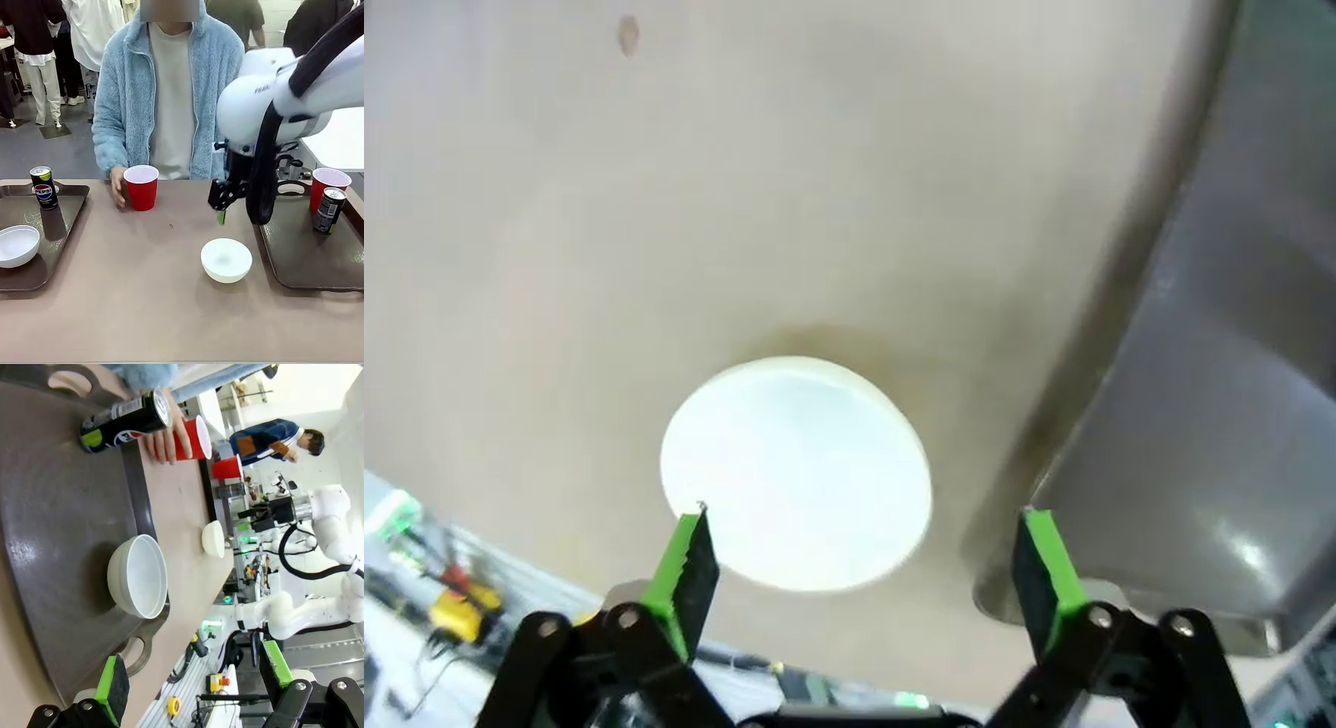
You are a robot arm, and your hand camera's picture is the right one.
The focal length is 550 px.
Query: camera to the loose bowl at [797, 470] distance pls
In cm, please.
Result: 20.9
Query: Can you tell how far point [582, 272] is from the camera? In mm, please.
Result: 238
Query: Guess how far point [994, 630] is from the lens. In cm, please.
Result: 30.9
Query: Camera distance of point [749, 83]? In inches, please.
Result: 7.7
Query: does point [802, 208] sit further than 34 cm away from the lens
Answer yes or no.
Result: no
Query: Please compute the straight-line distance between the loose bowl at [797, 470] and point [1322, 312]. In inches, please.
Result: 10.3
